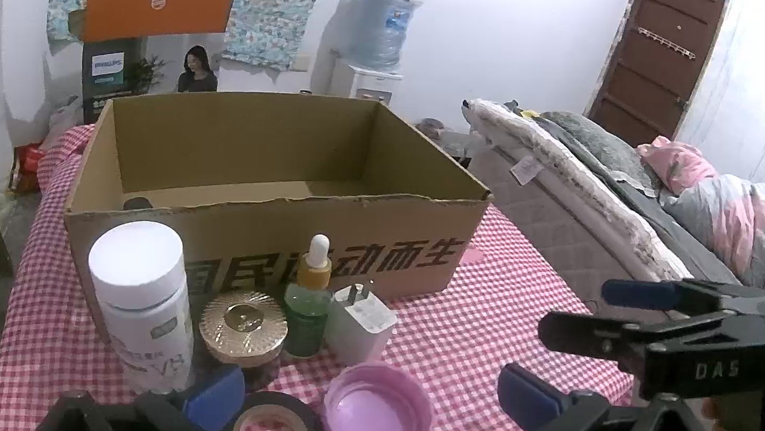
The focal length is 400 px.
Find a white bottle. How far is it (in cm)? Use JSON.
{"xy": [135, 261], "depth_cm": 16.7}
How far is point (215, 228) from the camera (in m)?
0.22
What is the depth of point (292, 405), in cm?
23.3
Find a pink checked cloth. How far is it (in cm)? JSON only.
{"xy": [453, 338], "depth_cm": 33.6}
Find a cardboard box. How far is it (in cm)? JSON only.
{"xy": [249, 173], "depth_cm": 42.5}
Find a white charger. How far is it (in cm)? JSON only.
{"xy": [360, 324], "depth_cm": 25.8}
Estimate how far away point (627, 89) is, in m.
2.33
